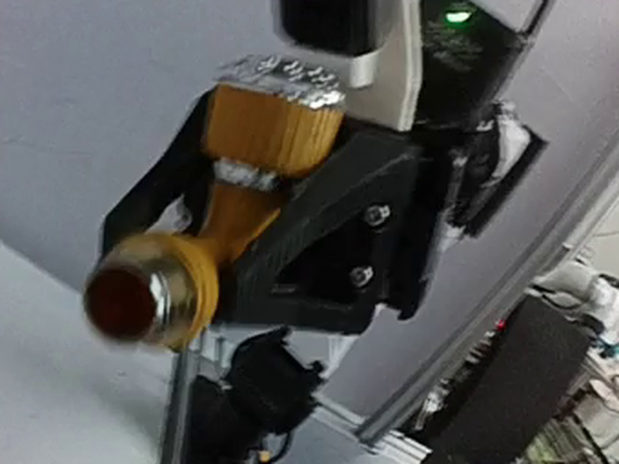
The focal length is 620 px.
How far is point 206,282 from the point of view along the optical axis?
0.141m

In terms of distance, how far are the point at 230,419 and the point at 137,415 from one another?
0.097 metres

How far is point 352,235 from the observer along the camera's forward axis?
20.0 centimetres

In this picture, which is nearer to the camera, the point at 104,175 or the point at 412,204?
the point at 412,204

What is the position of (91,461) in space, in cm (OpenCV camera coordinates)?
(-18.7, 20.9, 50.6)

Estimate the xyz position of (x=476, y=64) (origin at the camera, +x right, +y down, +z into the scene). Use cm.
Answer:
(7.2, -6.8, 25.0)

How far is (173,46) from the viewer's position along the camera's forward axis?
0.651 m

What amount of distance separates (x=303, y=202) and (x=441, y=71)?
11.8cm

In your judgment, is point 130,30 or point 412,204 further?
point 130,30

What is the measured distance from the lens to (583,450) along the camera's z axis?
340.6cm

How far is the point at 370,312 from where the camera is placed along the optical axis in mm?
220

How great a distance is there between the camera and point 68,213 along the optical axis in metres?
0.706

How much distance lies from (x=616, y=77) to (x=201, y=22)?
529 mm

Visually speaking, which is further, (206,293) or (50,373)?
(50,373)

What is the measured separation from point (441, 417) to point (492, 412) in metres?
0.164

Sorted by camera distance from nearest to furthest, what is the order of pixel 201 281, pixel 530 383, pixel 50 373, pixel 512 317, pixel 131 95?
pixel 201 281 < pixel 50 373 < pixel 131 95 < pixel 512 317 < pixel 530 383

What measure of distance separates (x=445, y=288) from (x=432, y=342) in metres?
0.082

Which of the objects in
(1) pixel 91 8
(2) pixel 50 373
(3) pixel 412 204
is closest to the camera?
(3) pixel 412 204

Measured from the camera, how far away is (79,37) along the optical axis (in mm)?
634

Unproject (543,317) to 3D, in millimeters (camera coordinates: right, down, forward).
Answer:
(574, 211, 1443)

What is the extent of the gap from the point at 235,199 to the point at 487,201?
217 millimetres

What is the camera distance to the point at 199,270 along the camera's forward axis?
13.9cm

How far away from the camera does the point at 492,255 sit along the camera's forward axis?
795mm
